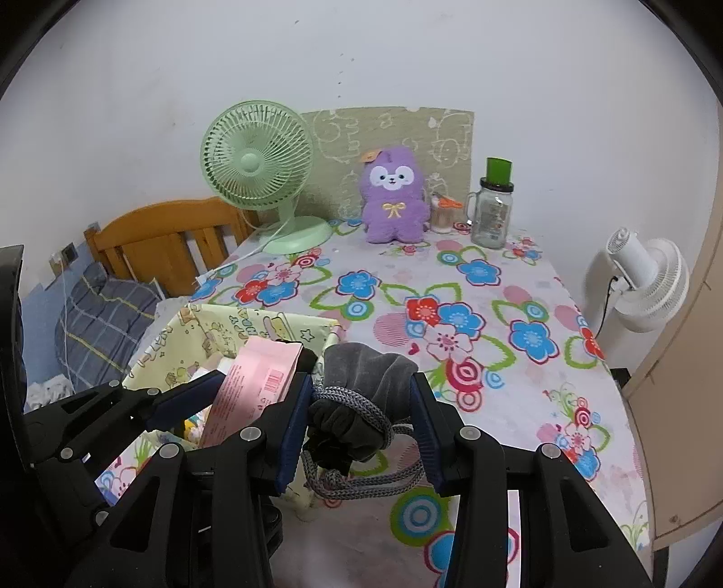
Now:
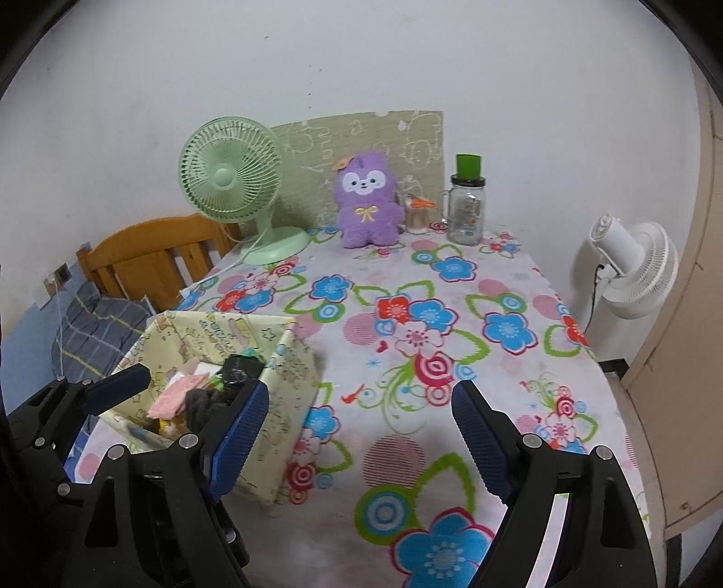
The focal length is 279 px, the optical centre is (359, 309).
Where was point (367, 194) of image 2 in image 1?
[395, 190]
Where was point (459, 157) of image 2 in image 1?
[490, 161]
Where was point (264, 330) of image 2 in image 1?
[303, 331]
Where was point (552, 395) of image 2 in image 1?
[572, 405]
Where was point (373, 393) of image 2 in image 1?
hidden
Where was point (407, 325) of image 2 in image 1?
[437, 328]
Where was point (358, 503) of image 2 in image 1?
[393, 506]
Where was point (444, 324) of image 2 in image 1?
[472, 329]
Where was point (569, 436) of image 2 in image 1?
[585, 445]
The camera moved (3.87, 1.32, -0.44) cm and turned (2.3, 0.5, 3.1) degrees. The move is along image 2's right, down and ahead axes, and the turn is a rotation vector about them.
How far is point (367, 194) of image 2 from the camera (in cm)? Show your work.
Match in image 1: (395, 190)
Lens distortion: too large to triangulate
Depth by eye ≈ 53.5 cm
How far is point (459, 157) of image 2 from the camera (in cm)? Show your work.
Match in image 1: (490, 161)
Lens distortion: too large to triangulate
Depth by eye ≈ 45.5 cm
